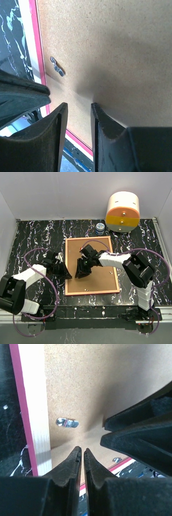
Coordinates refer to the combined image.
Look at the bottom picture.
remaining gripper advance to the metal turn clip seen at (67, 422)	1.6 cm
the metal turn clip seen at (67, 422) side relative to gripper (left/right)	Left
